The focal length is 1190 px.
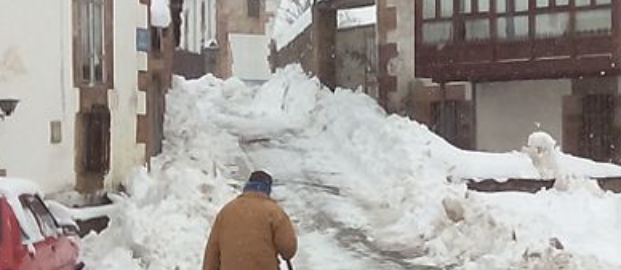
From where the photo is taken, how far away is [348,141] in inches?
903

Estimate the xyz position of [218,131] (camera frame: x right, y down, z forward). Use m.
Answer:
(-1.92, -0.07, 25.10)

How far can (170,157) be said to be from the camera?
68.8 ft

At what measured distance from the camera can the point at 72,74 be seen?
57.3ft

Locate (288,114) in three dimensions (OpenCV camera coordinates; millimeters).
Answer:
(-495, -479, 27503)

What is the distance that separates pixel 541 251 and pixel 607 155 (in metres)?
10.2

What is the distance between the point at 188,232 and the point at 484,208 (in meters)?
3.78

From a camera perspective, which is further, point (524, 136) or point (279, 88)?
point (279, 88)

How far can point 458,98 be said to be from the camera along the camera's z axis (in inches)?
940

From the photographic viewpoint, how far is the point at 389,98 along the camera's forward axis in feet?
81.0

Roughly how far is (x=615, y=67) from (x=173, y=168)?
807cm

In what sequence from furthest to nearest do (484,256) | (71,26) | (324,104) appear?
1. (324,104)
2. (71,26)
3. (484,256)

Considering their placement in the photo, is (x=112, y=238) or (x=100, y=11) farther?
(x=100, y=11)

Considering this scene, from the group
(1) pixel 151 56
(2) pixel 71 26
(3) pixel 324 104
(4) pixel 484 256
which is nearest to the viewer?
(4) pixel 484 256

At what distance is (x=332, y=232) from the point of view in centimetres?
1636

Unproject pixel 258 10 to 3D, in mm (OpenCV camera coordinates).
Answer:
(-2203, -5316, 50970)

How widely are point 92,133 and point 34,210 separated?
6983 millimetres

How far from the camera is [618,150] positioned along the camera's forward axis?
74.0 ft

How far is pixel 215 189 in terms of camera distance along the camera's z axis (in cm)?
1777

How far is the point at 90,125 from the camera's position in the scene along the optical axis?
1817cm

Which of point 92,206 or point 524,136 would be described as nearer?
point 92,206

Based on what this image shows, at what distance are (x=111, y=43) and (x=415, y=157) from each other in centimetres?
531

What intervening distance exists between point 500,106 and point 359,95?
3165 millimetres
